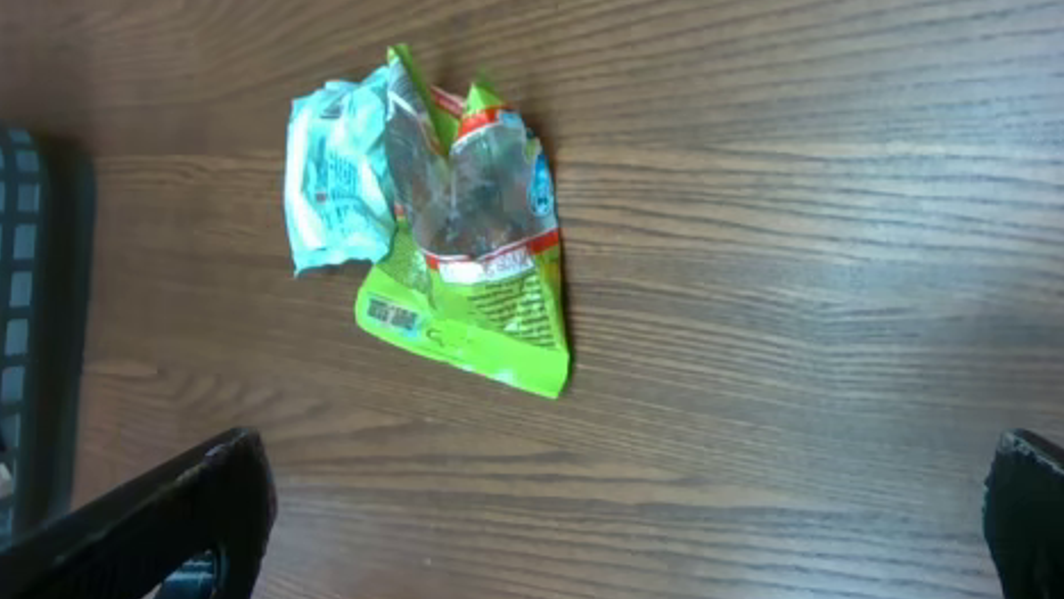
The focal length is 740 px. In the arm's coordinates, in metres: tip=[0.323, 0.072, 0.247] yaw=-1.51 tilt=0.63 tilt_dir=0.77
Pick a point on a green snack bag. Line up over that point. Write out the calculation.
Green snack bag: at (461, 290)
Going straight down, the gripper lands at: (878, 296)
Error right in the image ≈ -0.199 m
Error up in the image ≈ -0.003 m
Image right, in the arm's axes = (cos(yaw), sin(yaw)) = (cos(-1.51), sin(-1.51)) = (0.061, -0.998)
Image up, in the arm's axes = (-sin(yaw), cos(yaw)) = (0.998, 0.061)
Move = error right · image right + error up · image up = -0.199 · (0.061, -0.998) + (-0.003) · (0.998, 0.061) = (-0.015, 0.198) m
Goal = tip + move = (0.323, 0.072) + (-0.015, 0.198) = (0.308, 0.270) m
Distance to move = √((-0.015)² + 0.198²) = 0.199 m
Lined up already (within 0.02 m)? 0.199 ≥ 0.02, so no
